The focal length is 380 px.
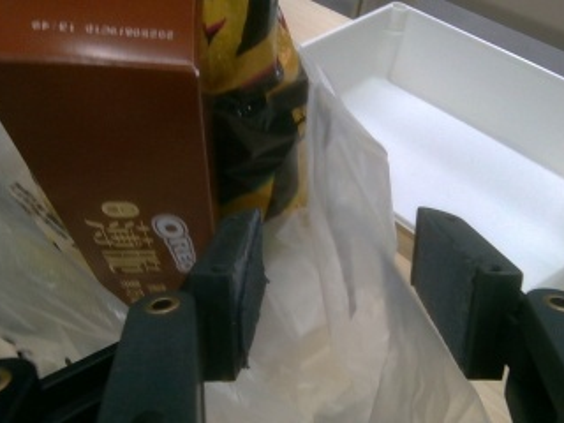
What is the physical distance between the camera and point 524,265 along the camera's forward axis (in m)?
0.297

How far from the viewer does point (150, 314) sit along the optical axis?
64 millimetres

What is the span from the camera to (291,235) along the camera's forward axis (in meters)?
0.252

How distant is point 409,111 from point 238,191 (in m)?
0.281

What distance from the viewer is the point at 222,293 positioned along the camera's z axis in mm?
71

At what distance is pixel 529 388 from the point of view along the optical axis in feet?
0.208

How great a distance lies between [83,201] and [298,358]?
160 mm

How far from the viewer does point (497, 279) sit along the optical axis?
0.067 meters

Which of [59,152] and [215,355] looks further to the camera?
[59,152]

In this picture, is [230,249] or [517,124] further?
[517,124]

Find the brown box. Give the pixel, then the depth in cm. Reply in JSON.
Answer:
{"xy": [99, 133], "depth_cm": 11.5}

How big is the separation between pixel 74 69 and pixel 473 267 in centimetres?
10.4

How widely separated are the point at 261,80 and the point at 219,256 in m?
0.106

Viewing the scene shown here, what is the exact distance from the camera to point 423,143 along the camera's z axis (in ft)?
1.250

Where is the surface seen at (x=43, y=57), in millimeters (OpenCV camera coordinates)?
(-59, -38, 97)

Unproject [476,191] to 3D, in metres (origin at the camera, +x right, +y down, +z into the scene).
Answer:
(0.181, -0.019, 0.345)

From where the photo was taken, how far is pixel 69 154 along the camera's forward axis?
12.1cm

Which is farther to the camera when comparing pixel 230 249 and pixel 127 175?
pixel 127 175
